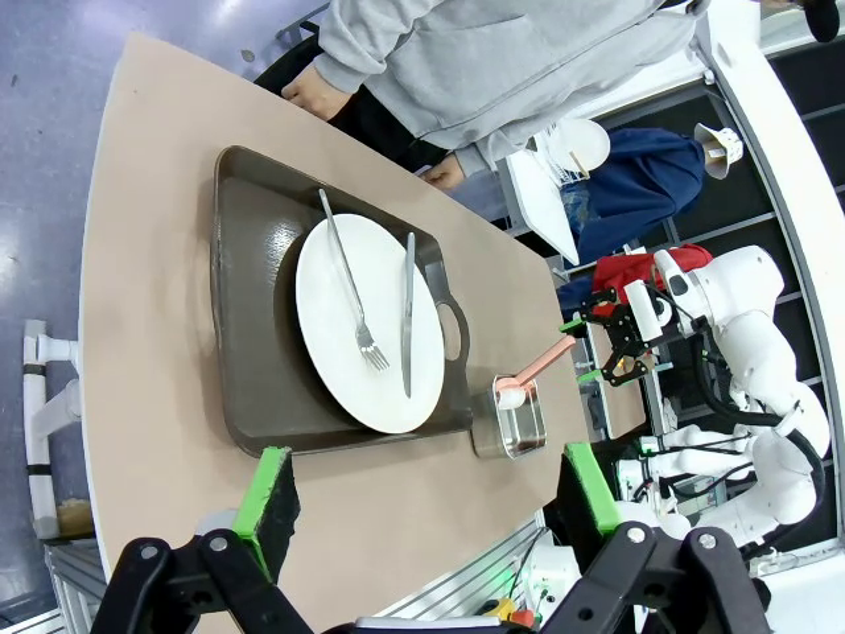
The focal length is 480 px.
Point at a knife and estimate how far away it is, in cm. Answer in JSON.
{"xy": [412, 238], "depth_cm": 62.8}
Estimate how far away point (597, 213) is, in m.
1.856
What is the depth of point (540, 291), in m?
1.176
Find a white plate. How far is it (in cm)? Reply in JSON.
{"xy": [371, 395], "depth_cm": 50.5}
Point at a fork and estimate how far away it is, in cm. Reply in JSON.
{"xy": [371, 353], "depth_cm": 52.0}
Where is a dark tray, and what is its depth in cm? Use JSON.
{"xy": [277, 399], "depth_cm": 41.1}
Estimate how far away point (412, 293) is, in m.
0.606
